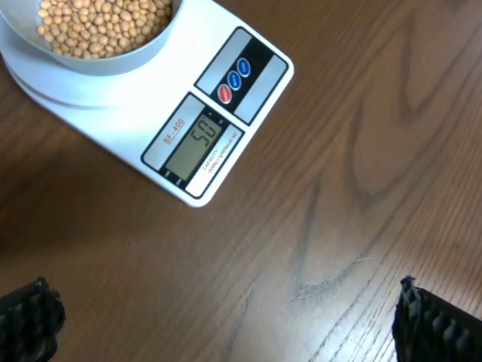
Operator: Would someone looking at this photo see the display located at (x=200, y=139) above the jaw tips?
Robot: Yes.
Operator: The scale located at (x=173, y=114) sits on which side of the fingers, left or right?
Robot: Easy: left.
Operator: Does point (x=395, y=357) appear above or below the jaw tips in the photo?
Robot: Point (x=395, y=357) appears below the jaw tips in the photo.
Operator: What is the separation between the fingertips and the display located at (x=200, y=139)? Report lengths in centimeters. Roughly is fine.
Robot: My estimate: 20 cm.
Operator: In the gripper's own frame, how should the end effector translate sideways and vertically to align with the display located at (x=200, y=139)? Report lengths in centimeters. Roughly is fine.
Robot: Shift 2 cm left and 2 cm down.
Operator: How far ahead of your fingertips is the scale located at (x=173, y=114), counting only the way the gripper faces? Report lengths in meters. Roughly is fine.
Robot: 0.20 m or so.
